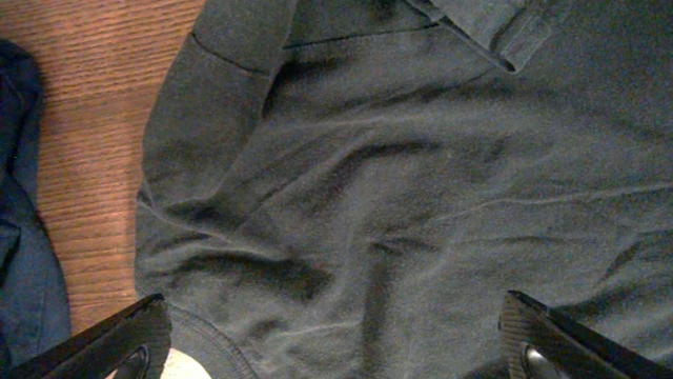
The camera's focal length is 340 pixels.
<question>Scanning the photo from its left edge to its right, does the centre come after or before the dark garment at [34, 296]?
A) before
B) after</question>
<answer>B</answer>
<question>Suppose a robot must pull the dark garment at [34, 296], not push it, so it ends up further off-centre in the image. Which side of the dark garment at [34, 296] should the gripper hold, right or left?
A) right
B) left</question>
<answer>B</answer>
